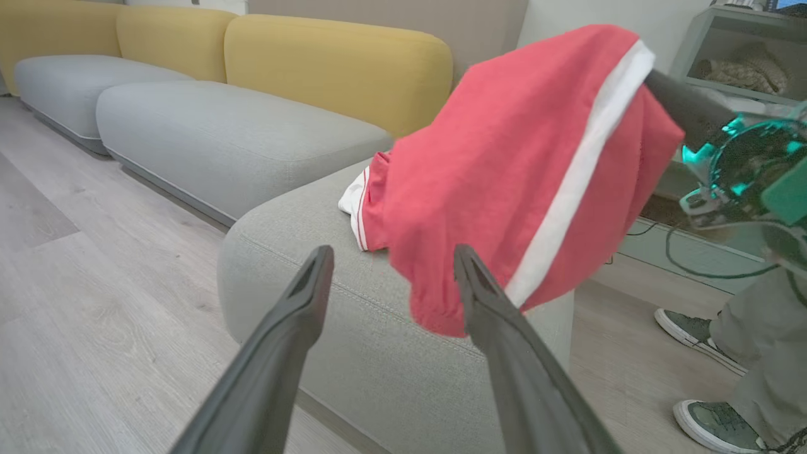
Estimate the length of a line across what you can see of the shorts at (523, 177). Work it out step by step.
Actual size ≈ 16.4 cm
Edge pixels: (405, 277), (647, 73)
Size in pixels = √((647 - 405)² + (277 - 73)²) = 317 px
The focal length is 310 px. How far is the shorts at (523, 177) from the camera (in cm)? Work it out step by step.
Distance from the camera = focal length × actual size / size in pixels = 310 × 16.4 / 317 = 16.0 cm
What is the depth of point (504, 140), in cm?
16.4
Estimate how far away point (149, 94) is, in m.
1.119
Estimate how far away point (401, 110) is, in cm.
117.9
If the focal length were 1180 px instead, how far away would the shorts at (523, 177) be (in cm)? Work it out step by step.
Distance from the camera = focal length × actual size / size in pixels = 1180 × 16.4 / 317 = 61.0 cm
